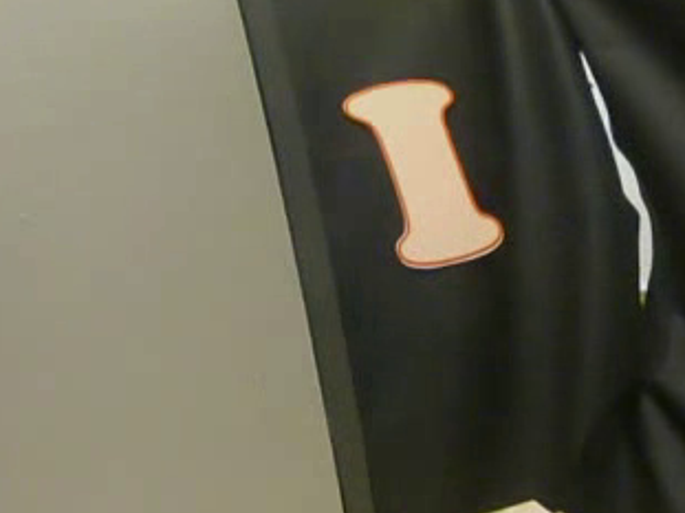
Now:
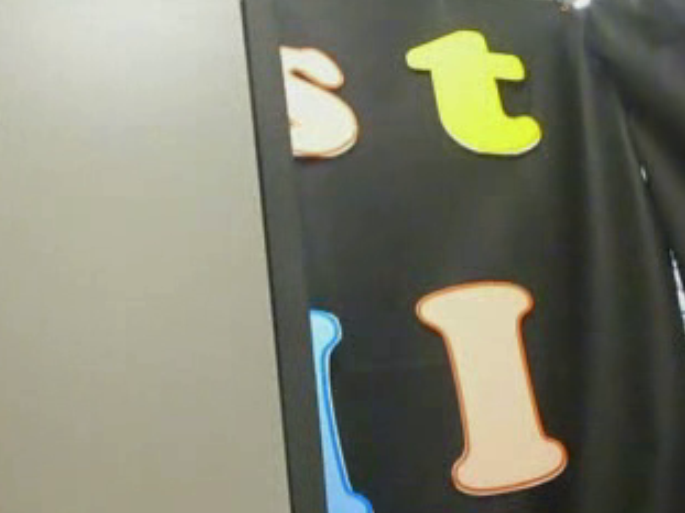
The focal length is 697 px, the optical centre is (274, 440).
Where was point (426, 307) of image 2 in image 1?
[352, 104]
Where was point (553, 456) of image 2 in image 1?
[490, 231]
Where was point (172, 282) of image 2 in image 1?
[147, 7]
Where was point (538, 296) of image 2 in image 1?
[458, 91]
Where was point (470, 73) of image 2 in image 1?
out of view
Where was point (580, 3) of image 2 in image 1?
out of view
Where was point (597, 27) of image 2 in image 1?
out of view
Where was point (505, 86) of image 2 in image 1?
out of view
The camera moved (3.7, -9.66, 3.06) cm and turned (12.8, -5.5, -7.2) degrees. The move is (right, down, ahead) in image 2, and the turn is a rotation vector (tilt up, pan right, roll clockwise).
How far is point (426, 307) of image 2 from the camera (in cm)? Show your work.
Match in image 1: (352, 104)
Lens distortion: too large to triangulate
Depth by eye ≈ 86.3 cm
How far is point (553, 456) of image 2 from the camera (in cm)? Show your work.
Match in image 1: (490, 231)
Lens distortion: too large to triangulate
Depth by eye ≈ 90.3 cm
